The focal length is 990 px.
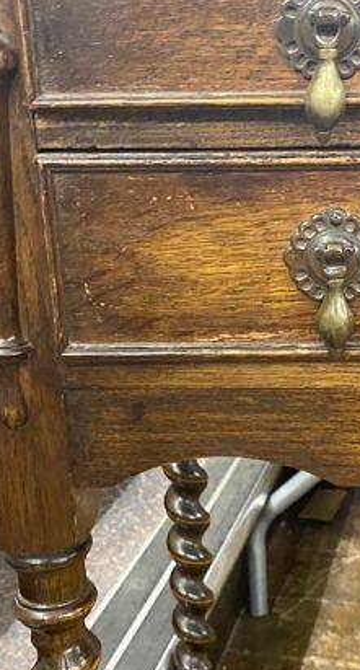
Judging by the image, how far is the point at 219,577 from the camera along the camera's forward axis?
3.90ft

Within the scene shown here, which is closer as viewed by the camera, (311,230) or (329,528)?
(311,230)

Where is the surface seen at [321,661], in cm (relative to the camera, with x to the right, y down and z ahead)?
(20, 46, 136)

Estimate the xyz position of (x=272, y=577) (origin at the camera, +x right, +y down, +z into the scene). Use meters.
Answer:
(0.15, 0.40, 1.59)

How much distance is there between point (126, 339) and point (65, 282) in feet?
0.14

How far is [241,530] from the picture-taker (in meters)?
1.30

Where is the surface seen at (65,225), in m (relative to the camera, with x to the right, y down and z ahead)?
(-0.06, -0.06, 0.51)

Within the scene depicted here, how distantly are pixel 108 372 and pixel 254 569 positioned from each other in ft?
3.30

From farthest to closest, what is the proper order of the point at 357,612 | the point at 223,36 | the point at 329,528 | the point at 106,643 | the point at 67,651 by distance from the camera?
the point at 329,528, the point at 357,612, the point at 106,643, the point at 67,651, the point at 223,36

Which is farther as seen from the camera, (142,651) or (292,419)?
(142,651)

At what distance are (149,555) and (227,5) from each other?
0.86m

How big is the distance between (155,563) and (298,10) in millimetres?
858

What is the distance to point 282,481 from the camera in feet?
5.66

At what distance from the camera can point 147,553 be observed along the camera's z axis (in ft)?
4.02

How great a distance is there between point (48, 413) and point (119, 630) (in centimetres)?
60

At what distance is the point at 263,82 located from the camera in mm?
481

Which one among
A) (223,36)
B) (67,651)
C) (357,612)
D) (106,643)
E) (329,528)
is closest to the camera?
(223,36)

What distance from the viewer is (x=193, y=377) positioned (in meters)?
0.53

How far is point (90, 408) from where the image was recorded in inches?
21.2

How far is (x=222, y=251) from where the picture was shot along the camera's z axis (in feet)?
1.65

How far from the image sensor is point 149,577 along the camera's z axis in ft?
3.84

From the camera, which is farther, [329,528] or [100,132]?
[329,528]

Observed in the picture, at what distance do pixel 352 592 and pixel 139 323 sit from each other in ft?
3.71
